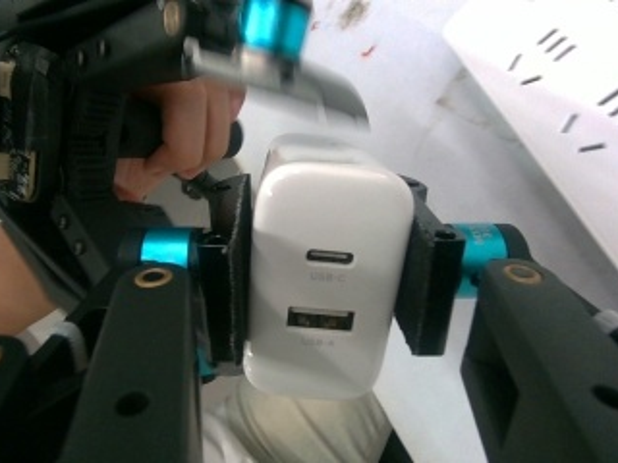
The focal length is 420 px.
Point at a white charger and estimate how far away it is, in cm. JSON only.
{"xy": [333, 203], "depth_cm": 8.5}
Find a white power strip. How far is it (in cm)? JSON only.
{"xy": [576, 62], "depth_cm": 16.1}
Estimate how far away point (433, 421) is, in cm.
19.2
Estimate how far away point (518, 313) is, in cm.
6.3
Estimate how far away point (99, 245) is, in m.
0.12
